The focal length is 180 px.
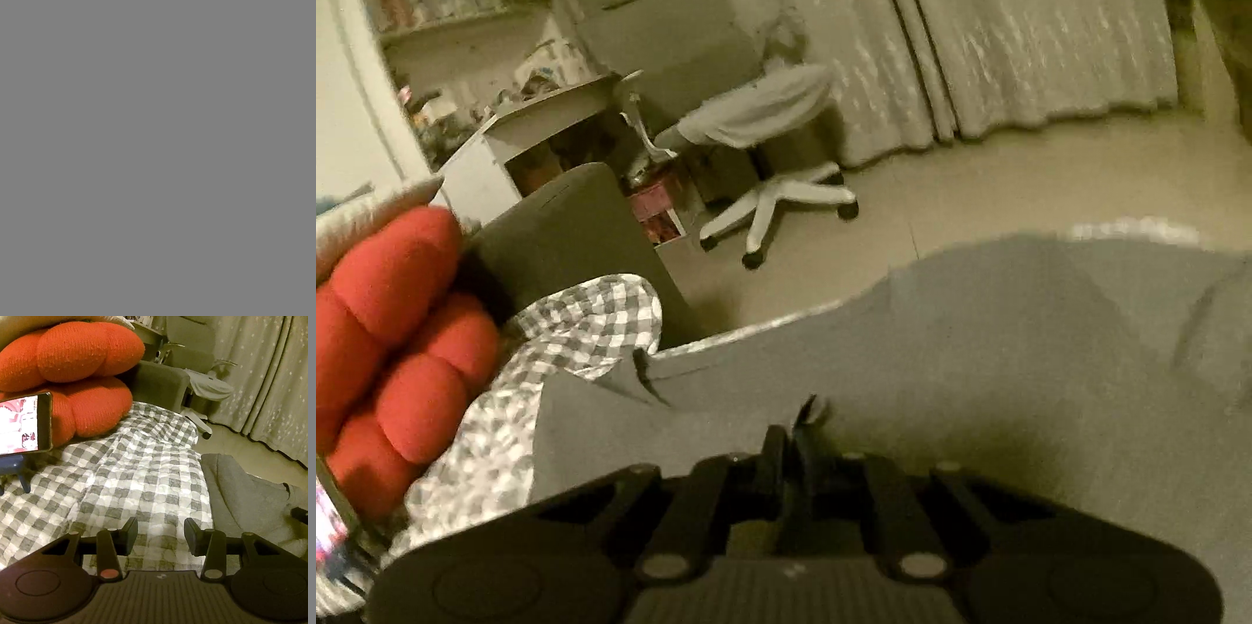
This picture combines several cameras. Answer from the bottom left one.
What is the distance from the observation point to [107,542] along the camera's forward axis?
0.264 ft

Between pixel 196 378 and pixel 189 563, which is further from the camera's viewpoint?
pixel 196 378

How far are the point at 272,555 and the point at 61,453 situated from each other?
0.998ft

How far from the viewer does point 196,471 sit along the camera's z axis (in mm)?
292

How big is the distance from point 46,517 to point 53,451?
127mm

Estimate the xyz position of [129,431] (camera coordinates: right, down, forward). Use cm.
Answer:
(-5.1, -7.8, 35.1)

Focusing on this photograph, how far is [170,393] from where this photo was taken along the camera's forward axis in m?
0.46

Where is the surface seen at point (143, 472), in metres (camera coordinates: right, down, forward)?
(-0.015, 0.004, 0.258)

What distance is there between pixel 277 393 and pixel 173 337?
107.6cm

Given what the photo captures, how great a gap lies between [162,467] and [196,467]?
0.06m

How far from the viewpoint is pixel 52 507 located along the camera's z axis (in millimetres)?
197

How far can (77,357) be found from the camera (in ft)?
0.71

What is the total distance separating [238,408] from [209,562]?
1.79 meters

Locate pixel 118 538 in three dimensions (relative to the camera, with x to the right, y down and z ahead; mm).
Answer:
(-21, 39, 95)

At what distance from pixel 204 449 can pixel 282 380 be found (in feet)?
3.61

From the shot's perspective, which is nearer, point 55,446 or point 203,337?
point 55,446

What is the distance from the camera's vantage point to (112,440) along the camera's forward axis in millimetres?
329

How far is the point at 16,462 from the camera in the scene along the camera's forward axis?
6.91 inches

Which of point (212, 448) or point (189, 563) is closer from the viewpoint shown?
point (189, 563)

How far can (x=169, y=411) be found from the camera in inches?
18.85

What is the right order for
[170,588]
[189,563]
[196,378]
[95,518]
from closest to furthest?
[170,588] < [189,563] < [95,518] < [196,378]

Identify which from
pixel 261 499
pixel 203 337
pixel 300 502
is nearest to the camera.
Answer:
pixel 261 499

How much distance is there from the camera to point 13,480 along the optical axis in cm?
21.2
